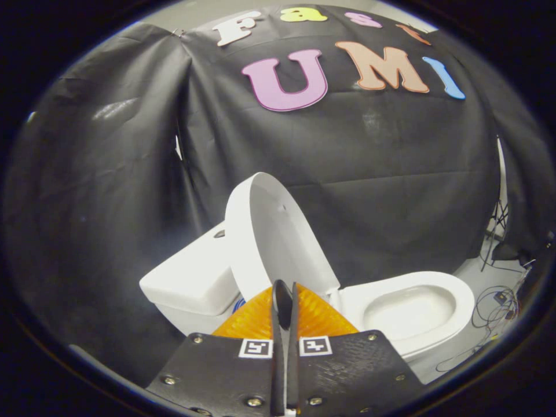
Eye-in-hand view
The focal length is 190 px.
the white toilet seat at <411, 313> depth beyond the white tank at <190, 278> ... 0.189 metres
further back: the point at <330, 101> or the point at <375, 230> ... the point at <375, 230>
the point at <447, 191> depth value ... 0.564 metres
